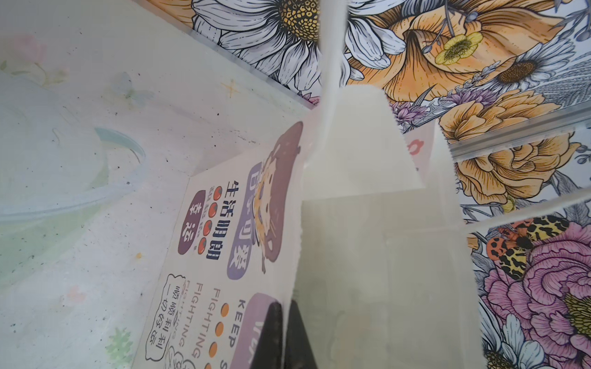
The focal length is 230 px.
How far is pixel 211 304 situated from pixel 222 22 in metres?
0.430

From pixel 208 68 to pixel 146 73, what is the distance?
91 mm

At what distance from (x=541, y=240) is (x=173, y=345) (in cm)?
74.3

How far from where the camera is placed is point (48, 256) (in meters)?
0.208

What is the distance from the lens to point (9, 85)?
214 millimetres

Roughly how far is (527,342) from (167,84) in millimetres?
837

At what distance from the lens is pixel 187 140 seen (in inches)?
12.42

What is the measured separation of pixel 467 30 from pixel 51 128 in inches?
22.79

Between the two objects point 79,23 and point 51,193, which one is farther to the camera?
point 79,23

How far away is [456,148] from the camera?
69.1 centimetres

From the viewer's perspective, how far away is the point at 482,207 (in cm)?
64.2

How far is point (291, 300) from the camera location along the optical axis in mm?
91

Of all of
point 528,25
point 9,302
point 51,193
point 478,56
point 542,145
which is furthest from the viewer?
point 542,145

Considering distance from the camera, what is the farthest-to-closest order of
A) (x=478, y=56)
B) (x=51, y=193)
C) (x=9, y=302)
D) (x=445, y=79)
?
(x=445, y=79) > (x=478, y=56) > (x=51, y=193) > (x=9, y=302)

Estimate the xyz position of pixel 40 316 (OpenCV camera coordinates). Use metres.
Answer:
(-0.227, 0.111, 0.197)

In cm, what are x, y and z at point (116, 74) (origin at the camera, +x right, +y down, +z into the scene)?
(-22.0, -12.6, 27.7)

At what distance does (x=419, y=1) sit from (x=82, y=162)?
0.488m

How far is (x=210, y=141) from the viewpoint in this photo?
336 millimetres

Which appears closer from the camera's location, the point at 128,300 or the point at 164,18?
the point at 128,300

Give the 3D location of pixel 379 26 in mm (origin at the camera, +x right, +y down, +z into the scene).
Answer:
(138, -245, 395)

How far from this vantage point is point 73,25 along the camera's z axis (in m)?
0.258

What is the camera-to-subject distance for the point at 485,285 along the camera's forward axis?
60.3cm

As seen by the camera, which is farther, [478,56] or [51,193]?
[478,56]
